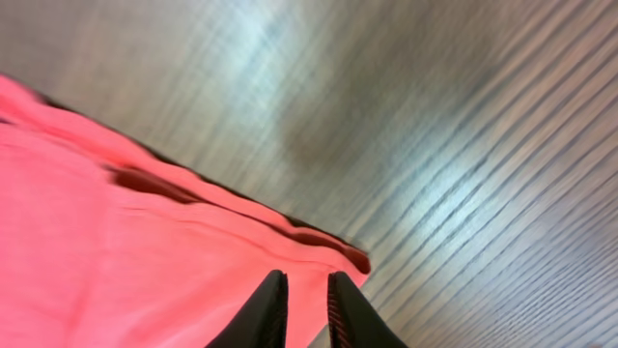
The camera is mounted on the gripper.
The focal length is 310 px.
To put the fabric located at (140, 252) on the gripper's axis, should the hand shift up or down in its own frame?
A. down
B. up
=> A.
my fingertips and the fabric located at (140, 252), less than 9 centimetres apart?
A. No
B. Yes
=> A.
